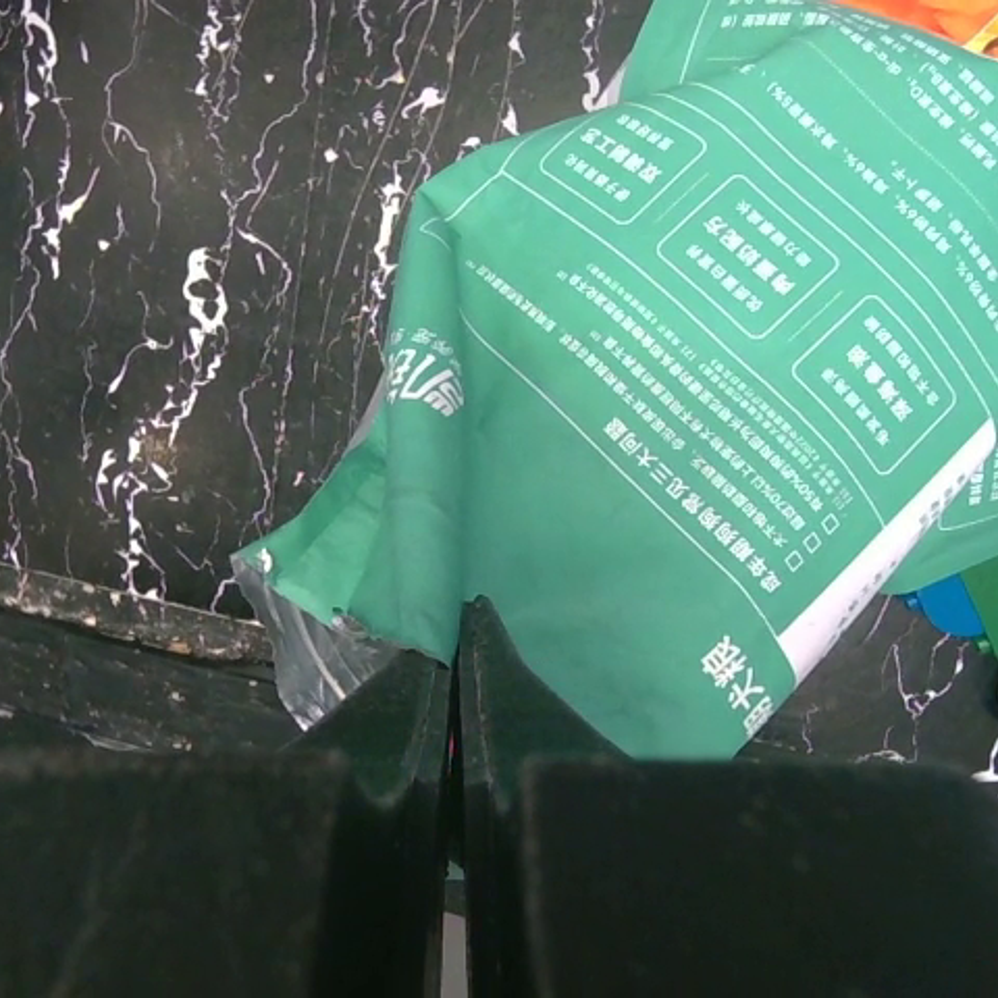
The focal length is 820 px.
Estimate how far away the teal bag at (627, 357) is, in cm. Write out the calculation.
True span ≈ 13.9 cm
Edges: (480, 151), (832, 643)
Span in pixels = √((832 − 480)² + (643 − 151)²) = 605 px
Distance from the camera = focal length × true span ÷ span in pixels = 820 × 13.9 ÷ 605 = 18.8 cm
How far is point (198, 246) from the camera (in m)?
0.428
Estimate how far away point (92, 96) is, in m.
0.421
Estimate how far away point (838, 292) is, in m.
0.184
